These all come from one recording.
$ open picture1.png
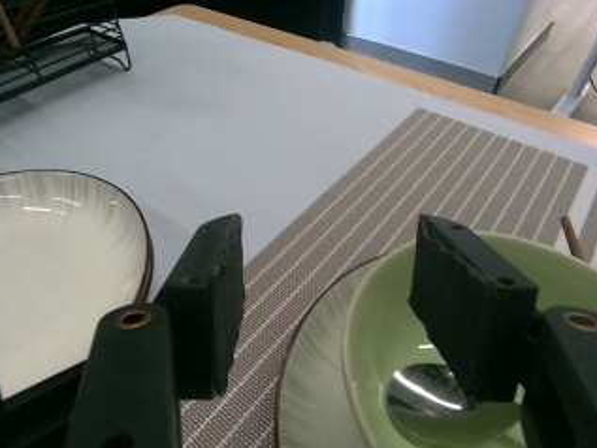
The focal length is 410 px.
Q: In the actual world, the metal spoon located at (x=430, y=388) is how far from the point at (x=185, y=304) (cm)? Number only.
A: 14.2
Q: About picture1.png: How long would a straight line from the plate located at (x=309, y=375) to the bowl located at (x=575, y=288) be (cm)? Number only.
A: 11.9
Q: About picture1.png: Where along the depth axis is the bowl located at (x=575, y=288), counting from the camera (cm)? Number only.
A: 17.1
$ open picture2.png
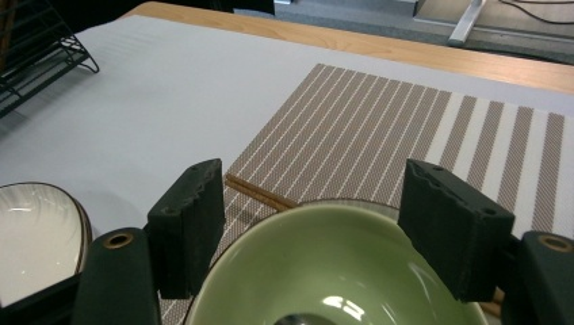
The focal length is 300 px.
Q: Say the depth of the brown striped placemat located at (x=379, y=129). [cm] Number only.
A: 27.7
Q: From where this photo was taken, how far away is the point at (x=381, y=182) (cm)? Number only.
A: 24.1
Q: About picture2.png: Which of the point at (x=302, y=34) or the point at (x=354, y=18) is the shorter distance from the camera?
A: point at (x=302, y=34)
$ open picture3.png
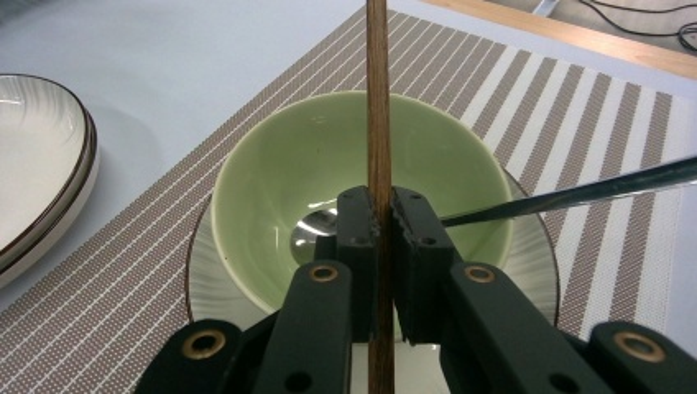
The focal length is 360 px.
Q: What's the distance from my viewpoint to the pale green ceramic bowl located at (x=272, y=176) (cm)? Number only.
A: 18.3
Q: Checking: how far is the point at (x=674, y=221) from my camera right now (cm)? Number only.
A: 22.1
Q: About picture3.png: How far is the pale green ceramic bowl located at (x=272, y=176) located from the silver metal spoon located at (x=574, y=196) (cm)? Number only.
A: 13.2
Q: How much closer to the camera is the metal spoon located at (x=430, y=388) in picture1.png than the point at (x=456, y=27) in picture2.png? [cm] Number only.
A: 122.0
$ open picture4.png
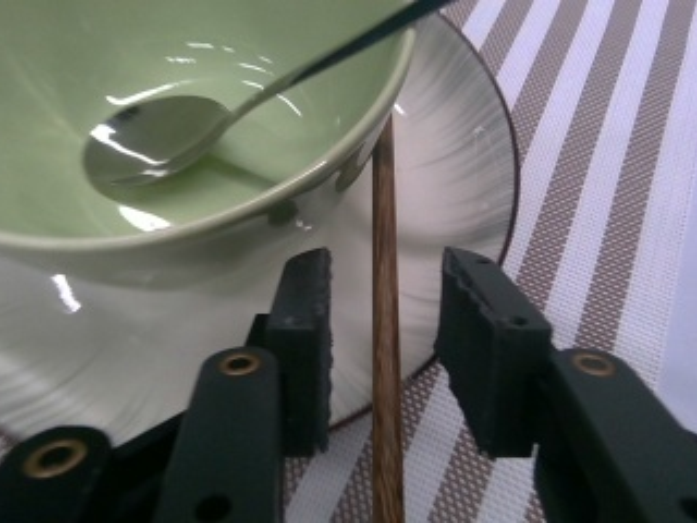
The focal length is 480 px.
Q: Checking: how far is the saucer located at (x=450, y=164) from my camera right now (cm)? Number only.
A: 15.6
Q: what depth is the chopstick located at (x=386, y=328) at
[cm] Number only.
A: 8.9
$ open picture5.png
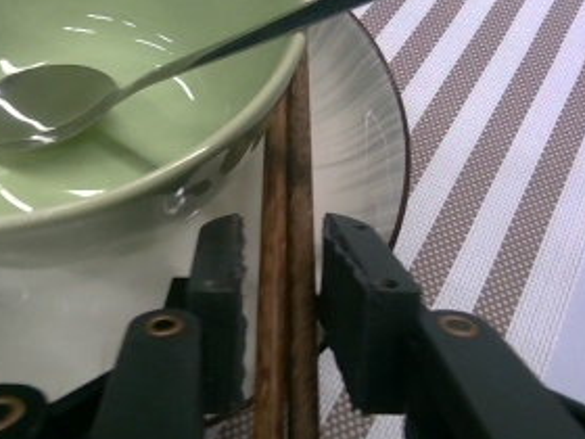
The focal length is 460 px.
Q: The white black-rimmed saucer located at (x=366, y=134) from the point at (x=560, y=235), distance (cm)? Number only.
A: 8.0
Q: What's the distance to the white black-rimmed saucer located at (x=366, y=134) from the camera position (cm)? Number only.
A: 14.5
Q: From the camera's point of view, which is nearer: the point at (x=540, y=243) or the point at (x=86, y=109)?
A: point at (x=86, y=109)
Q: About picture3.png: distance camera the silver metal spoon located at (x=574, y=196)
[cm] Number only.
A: 12.2
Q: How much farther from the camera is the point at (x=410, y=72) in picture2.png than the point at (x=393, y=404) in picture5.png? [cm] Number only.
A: 24.4
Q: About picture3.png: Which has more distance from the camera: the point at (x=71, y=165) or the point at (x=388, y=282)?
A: point at (x=71, y=165)
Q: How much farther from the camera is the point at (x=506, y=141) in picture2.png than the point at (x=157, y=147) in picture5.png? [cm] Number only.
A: 11.0
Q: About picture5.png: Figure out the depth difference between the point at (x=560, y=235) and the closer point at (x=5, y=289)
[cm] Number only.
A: 4.8
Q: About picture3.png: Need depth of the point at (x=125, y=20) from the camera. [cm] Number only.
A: 36.3
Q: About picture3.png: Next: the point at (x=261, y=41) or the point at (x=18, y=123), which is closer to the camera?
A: point at (x=18, y=123)
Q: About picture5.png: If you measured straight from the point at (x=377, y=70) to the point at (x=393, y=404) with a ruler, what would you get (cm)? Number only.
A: 10.4
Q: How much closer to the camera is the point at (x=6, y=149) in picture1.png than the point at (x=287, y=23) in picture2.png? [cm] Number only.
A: 12.0
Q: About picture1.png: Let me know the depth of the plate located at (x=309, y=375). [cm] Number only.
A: 18.6
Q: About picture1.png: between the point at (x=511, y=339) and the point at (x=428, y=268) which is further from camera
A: point at (x=428, y=268)
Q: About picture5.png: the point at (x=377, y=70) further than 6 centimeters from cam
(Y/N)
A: Y
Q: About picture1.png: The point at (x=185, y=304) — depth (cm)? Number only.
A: 7.3
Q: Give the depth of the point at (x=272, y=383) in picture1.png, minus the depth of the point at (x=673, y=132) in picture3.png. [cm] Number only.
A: -5.8
